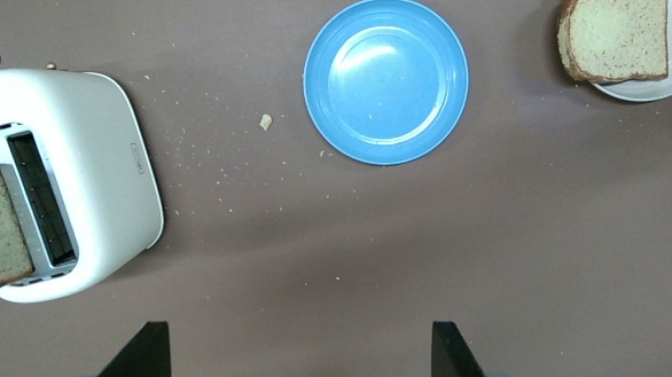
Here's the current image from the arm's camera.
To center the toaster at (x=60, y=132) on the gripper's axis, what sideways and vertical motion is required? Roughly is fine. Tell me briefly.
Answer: You'd move 24 cm left and 7 cm up.
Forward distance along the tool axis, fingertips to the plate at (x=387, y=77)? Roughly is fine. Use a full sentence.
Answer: The gripper's remaining advance to be level with the plate at (x=387, y=77) is 39 cm.
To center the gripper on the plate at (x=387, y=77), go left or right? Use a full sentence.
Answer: Compared with the jaws, the plate at (x=387, y=77) is off to the right.
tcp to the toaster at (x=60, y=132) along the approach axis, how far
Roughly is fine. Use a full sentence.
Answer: The gripper's remaining advance to be level with the toaster at (x=60, y=132) is 25 cm.
